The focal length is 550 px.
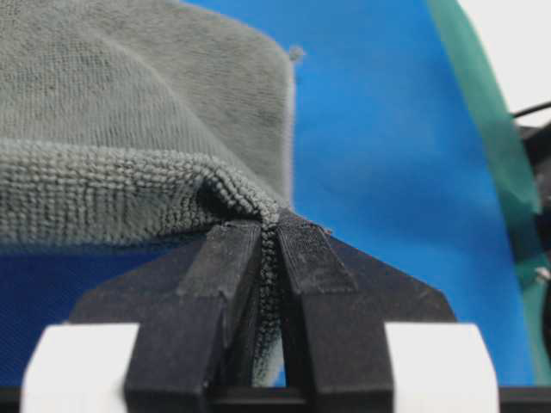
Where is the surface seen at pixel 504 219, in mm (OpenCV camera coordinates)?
(139, 10, 318)

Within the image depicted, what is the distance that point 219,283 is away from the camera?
0.337 feet

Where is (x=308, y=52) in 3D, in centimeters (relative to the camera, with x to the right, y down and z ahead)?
(2.5, -8.9, 32.1)

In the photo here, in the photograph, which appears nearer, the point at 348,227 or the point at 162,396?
the point at 162,396

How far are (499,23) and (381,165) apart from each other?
0.177 metres

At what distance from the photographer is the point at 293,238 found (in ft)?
0.422

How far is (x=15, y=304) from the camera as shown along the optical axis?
0.664 feet

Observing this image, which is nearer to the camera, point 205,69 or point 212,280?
point 212,280

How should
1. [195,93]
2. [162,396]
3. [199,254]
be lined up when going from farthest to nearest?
[195,93], [199,254], [162,396]

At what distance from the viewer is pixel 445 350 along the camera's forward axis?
8.7 centimetres

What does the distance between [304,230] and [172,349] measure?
58mm

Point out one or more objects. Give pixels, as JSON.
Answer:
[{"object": "terry cloth", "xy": [129, 111]}]

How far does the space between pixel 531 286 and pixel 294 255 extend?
24.0cm

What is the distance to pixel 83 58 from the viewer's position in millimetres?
215

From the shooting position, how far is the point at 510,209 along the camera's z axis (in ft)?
1.057

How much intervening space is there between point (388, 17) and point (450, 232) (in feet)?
0.481

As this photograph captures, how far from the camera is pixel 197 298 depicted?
95mm

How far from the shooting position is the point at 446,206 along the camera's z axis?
1.009 feet
